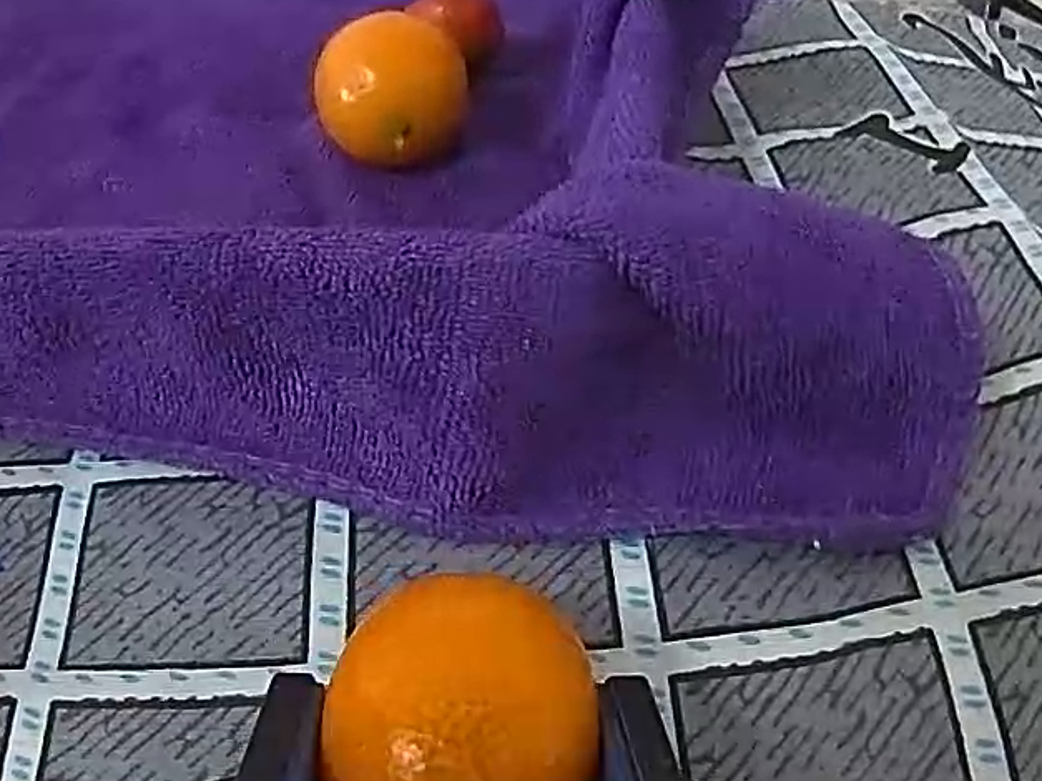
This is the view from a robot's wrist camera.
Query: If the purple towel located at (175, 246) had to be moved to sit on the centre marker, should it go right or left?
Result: right
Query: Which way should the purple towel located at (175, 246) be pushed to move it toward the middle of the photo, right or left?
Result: right
